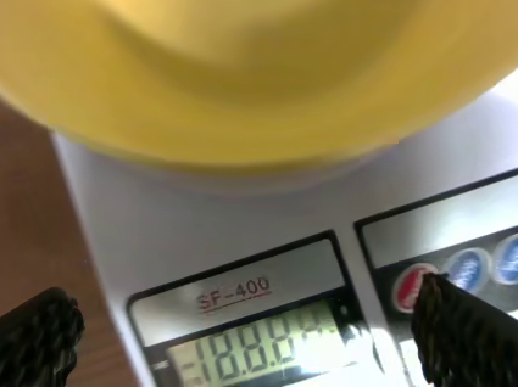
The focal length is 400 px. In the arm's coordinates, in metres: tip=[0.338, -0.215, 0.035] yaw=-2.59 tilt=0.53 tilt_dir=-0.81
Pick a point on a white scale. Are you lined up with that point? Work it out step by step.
White scale: at (260, 273)
Spot straight below the gripper: (251, 288)
Error right in the picture ~ 0.003 m
Error up in the picture ~ 0.004 m
Picture right, in the arm's axes = (cos(yaw), sin(yaw)) = (cos(-2.59), sin(-2.59)) = (-0.852, -0.524)
Picture up, in the arm's axes = (-sin(yaw), cos(yaw)) = (0.524, -0.852)
Move = error right * picture right + error up * picture up = 0.003 * (-0.852, -0.524) + 0.004 * (0.524, -0.852) = (0.000, -0.005) m
Target = tip + move = (0.338, -0.215) + (0.000, -0.005) = (0.338, -0.220) m
Distance to move = sqrt(0.000**2 + (-0.005)**2) = 0.005 m
Lined up (within 0.02 m)? 0.005 < 0.02, so yes
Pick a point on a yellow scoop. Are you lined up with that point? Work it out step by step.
Yellow scoop: at (209, 59)
Spot straight below the gripper: (251, 288)
Error right in the picture ~ -0.009 m
Error up in the picture ~ 0.061 m
Picture right, in the arm's axes = (cos(yaw), sin(yaw)) = (cos(-2.59), sin(-2.59)) = (-0.852, -0.524)
Picture up, in the arm's axes = (-sin(yaw), cos(yaw)) = (0.524, -0.852)
Move = error right * picture right + error up * picture up = -0.009 * (-0.852, -0.524) + 0.061 * (0.524, -0.852) = (0.040, -0.047) m
Target = tip + move = (0.338, -0.215) + (0.040, -0.047) = (0.378, -0.262) m
Distance to move = sqrt(0.040**2 + (-0.047)**2) = 0.062 m
Lined up (within 0.02 m)? 0.062 >= 0.02, so no
